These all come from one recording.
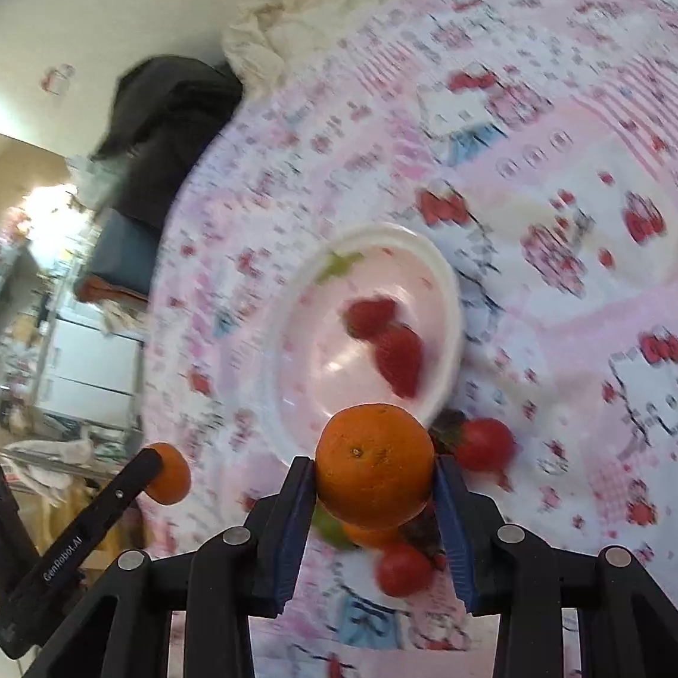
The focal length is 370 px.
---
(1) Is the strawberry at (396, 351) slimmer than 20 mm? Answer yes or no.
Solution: No.
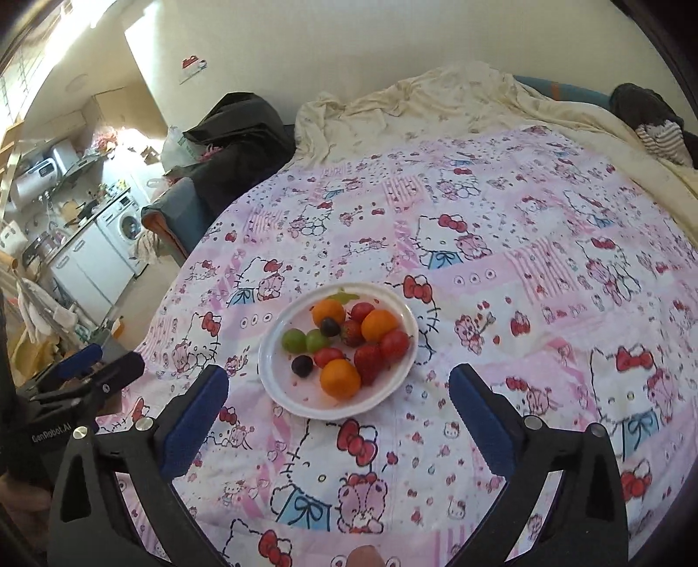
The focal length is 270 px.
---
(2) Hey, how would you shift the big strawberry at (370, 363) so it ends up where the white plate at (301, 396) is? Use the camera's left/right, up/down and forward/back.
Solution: Left 77 mm / down 44 mm / forward 9 mm.
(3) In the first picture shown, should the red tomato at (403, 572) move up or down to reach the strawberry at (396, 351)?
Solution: Up.
